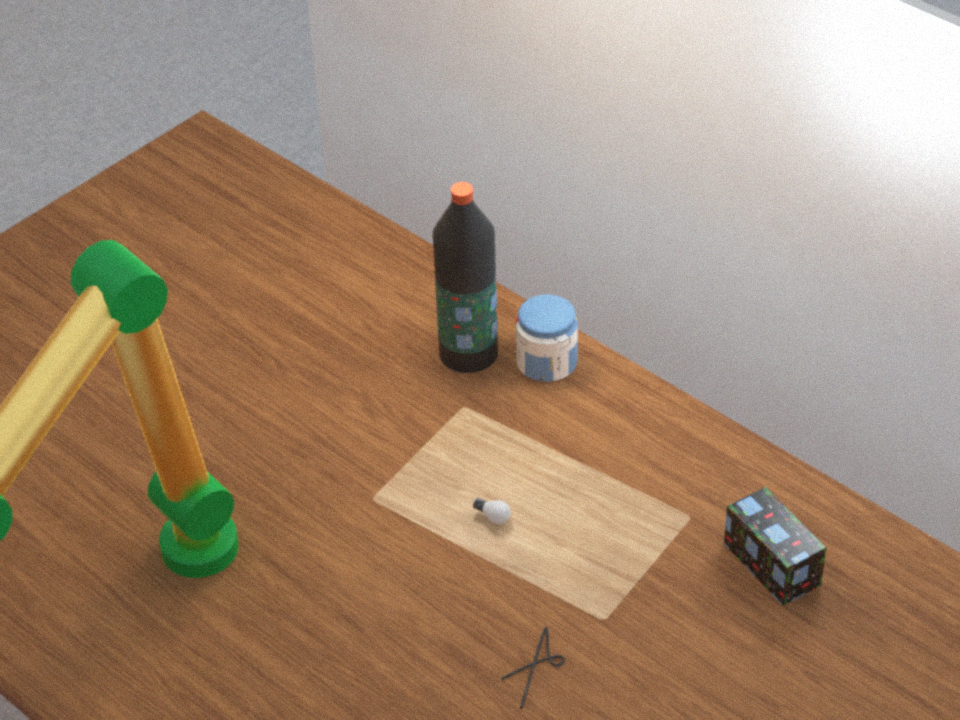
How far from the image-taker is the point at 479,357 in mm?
2977

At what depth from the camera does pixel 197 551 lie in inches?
106.71

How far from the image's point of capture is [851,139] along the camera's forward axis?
2835 mm

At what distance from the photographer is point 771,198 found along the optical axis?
9.887 ft

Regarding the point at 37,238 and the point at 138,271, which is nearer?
the point at 138,271

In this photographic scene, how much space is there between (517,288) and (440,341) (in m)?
0.634

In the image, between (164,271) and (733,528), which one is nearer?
(733,528)

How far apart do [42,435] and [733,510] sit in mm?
920

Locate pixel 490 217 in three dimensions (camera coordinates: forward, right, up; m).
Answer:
(3.540, 0.018, 0.248)

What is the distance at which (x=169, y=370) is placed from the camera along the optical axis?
2489 millimetres

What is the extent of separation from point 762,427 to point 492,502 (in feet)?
2.348

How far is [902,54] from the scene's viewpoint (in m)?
2.687

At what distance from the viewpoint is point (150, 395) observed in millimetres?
2488

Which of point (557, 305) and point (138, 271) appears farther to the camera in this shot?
point (557, 305)

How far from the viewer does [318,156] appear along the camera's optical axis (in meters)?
4.408

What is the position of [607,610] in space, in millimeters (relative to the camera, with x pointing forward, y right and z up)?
(2664, 167, -327)

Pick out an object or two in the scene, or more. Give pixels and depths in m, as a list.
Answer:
- jar (546,338): 2.915 m

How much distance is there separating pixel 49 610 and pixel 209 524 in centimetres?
24.3
